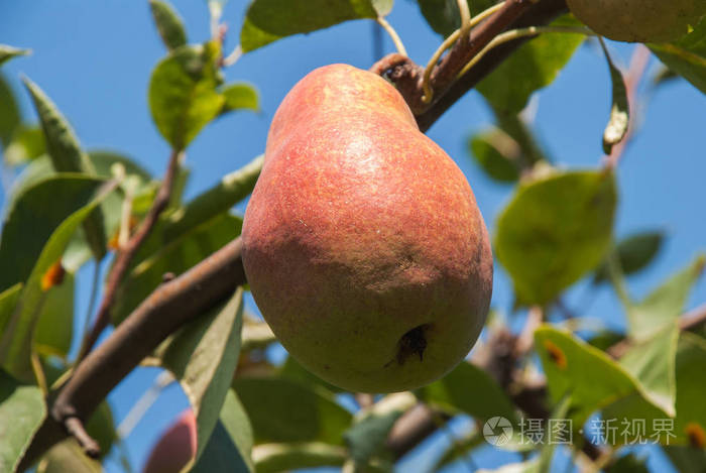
The tree branch located at (140,339) is at a depth of 379 millimetres.
The depth of the pear stem located at (518,35) is 352 millimetres.
The range from the camera to the spot at pixel (231,289) is 373 millimetres.
Relative to the camera, the ripe pear located at (363,237) sits at a depth of 303 millimetres.
The actual distance between the ripe pear located at (363,237) and the thin twig located at (129,254) is close to 157 millimetres.
